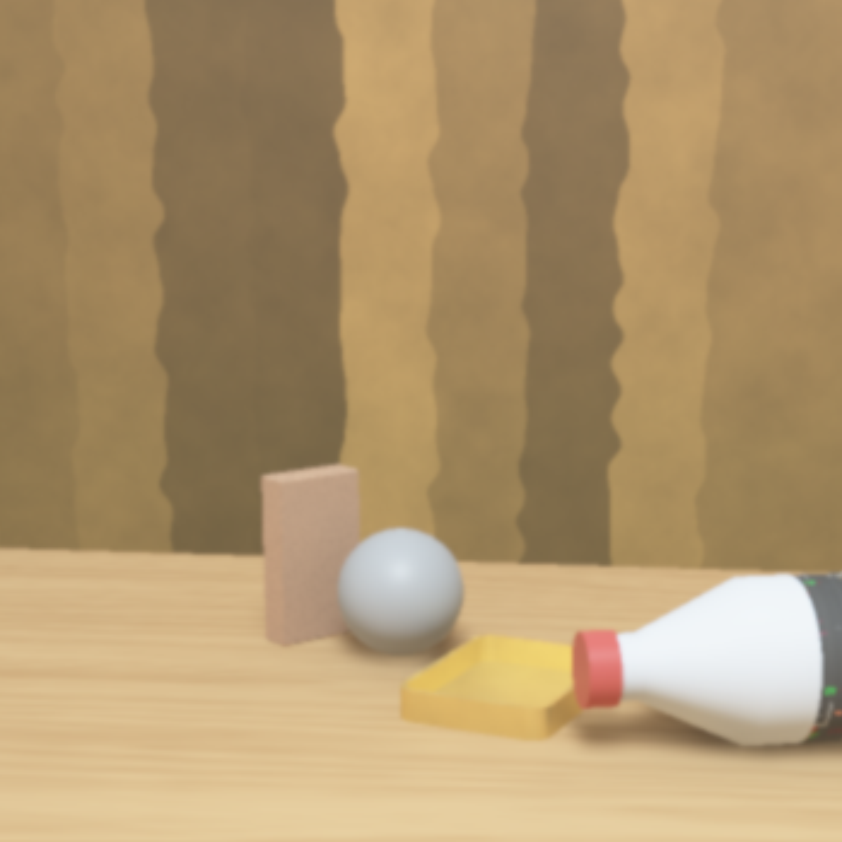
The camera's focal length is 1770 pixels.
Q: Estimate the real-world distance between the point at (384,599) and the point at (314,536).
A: 6.0 centimeters
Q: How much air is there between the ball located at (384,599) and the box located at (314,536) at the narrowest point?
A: 1.2 centimeters
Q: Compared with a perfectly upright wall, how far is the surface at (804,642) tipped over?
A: 28 degrees
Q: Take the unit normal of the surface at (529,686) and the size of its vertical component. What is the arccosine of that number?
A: 0 degrees
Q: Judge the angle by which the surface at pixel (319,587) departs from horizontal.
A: 90 degrees
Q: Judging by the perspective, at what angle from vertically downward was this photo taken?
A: 80 degrees
